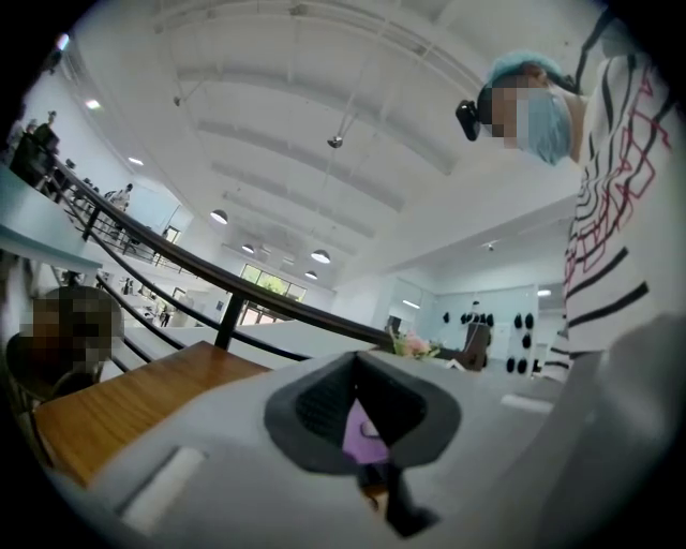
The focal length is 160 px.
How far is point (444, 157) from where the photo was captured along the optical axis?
2.36m

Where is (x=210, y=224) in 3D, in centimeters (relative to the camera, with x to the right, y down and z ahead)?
(-485.5, -173.7, 458.8)

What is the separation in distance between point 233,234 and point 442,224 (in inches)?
266.75

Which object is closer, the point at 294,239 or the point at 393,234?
the point at 393,234

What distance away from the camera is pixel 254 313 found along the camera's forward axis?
5762 millimetres

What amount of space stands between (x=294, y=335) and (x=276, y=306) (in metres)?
1.22

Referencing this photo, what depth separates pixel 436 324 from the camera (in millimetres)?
4267

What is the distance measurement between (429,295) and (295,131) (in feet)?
18.12

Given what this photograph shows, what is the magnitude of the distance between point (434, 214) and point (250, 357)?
319.9 cm

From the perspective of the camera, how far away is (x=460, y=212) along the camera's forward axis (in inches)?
81.41

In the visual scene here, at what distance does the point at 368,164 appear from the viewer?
309.4 centimetres

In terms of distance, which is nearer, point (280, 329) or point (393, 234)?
point (280, 329)

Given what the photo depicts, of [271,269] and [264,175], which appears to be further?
[271,269]

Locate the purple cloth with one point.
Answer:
(358, 435)

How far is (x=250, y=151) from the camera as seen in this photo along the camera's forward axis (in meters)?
3.27

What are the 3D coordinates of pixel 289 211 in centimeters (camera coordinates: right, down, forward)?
(-191.0, -203.6, 495.5)

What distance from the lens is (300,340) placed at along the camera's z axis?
1742 mm

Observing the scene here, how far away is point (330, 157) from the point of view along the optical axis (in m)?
3.19
